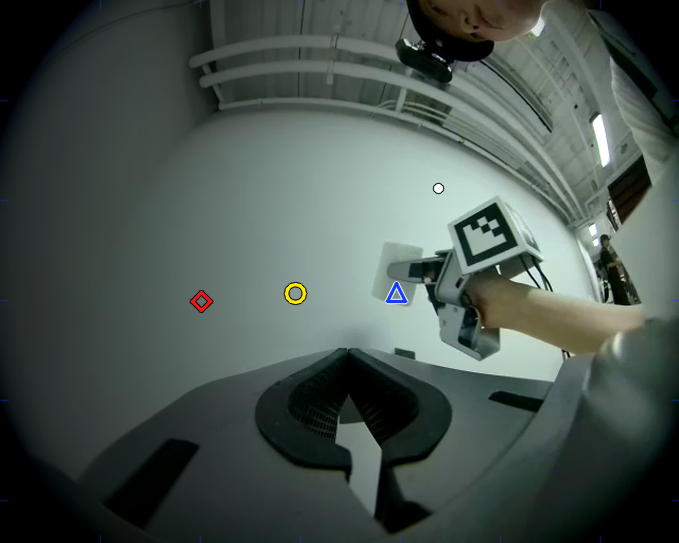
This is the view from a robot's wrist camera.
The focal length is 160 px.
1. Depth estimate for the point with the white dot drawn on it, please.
65.6 cm
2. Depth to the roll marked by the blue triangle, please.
25.6 cm
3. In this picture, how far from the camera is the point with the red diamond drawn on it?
33.6 cm
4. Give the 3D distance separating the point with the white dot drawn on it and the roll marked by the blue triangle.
70.3 cm
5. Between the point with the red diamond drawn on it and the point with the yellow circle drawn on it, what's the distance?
25.7 cm
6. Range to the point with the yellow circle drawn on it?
38.8 cm
